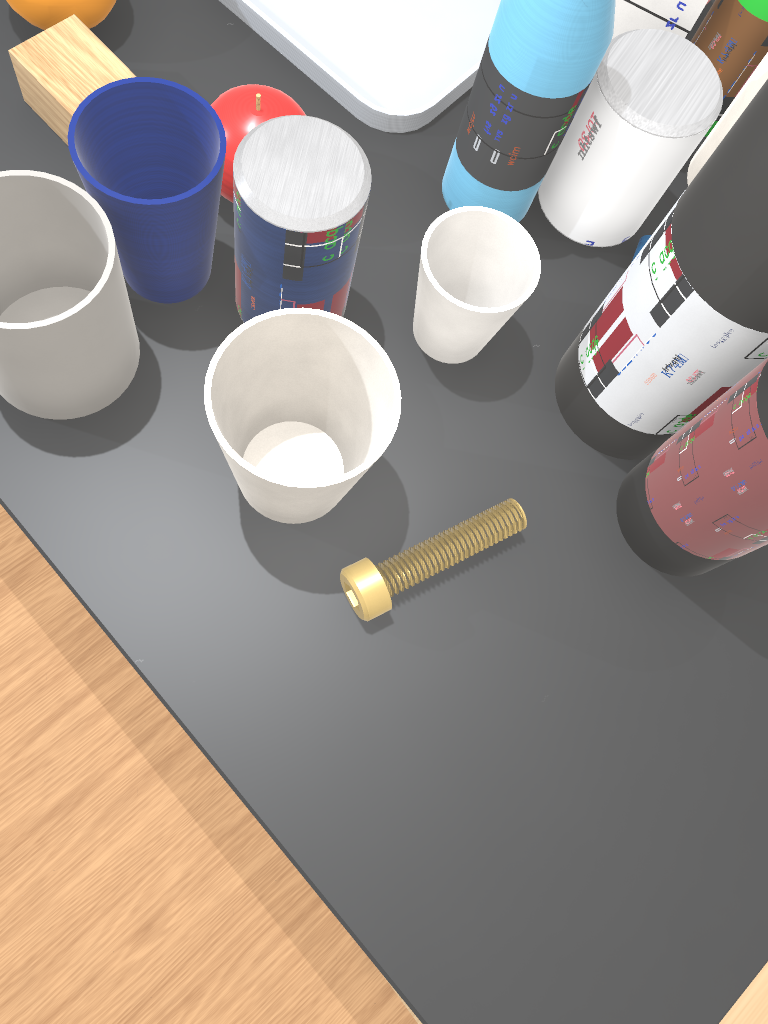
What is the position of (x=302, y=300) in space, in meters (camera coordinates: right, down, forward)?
(-0.043, -0.113, 0.460)

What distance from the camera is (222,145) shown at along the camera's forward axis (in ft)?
1.39

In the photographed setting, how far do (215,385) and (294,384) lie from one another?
70 millimetres

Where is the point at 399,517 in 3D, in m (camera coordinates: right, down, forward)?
(0.009, 0.003, 0.493)

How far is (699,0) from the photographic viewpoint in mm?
484

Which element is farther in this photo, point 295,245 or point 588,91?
point 588,91

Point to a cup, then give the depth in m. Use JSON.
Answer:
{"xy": [474, 275], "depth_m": 0.515}

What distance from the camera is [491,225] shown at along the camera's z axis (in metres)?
0.48

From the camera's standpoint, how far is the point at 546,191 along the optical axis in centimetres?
55.6

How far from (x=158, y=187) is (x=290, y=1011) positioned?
116.7cm

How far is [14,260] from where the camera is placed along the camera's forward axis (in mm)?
464

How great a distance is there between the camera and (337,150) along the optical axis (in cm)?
41.4

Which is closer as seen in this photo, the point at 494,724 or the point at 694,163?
the point at 494,724

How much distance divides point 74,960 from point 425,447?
1.07 metres

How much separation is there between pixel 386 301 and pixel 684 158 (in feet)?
0.62

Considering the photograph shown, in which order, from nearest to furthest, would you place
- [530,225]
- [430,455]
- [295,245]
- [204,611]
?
[295,245] < [204,611] < [430,455] < [530,225]

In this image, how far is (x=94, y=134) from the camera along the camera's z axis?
43.4 cm

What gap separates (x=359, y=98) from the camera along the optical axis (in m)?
0.56
